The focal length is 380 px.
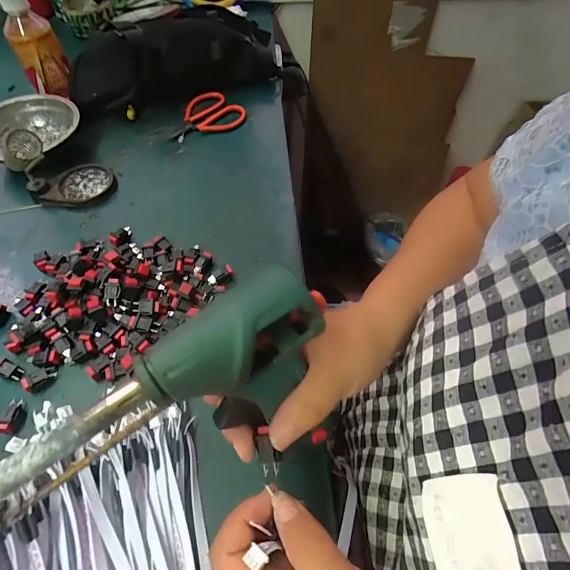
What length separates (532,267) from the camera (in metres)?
0.185

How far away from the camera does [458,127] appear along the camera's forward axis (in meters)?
0.866

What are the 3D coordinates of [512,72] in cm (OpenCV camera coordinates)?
(46.5, -43.6, 76.3)

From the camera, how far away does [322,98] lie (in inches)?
38.79

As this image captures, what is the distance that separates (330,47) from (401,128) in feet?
0.767

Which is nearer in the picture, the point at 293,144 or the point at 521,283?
the point at 521,283

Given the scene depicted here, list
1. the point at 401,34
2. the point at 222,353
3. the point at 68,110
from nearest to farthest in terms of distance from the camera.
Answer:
the point at 222,353 → the point at 68,110 → the point at 401,34

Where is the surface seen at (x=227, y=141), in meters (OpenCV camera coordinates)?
(-0.075, -0.187, 0.478)

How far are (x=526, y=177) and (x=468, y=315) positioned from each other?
83 mm

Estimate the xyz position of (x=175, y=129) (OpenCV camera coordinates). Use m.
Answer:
(-0.145, -0.205, 0.480)

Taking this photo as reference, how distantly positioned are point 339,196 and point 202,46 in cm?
57.3

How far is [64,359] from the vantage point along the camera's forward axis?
0.322m

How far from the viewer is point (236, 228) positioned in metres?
0.413

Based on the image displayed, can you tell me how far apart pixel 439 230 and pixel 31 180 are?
1.408 ft

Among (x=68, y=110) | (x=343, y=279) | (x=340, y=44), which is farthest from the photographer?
(x=343, y=279)

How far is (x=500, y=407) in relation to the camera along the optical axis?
0.596 feet

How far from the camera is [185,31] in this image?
487 mm

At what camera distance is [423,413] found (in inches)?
8.31

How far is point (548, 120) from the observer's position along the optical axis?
233 mm

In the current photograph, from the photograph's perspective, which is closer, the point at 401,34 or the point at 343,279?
the point at 401,34

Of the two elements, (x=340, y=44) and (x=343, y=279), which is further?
(x=343, y=279)

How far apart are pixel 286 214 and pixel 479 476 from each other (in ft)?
1.019

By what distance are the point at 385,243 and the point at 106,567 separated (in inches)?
39.26
